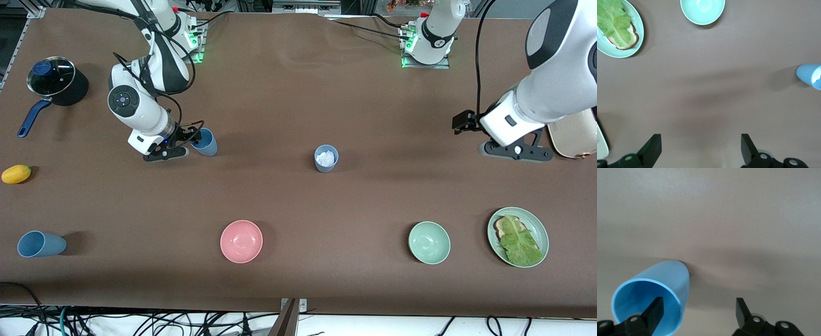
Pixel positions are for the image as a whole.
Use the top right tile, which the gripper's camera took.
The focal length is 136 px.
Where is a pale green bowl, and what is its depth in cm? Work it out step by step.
Location: (701, 10)
Edges: (683, 12), (722, 12)
Apparent span = 722 - 683 = 39 px
Real span ≈ 12.1 cm
Depth = focal length * real span / apparent span = 136 * 12.1 / 39 = 42.2 cm
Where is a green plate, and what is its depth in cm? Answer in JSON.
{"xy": [639, 29], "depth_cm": 47.6}
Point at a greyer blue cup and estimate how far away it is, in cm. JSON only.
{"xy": [810, 74], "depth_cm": 40.9}
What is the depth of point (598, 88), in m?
0.55
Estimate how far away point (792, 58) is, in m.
0.49
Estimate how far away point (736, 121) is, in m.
0.57
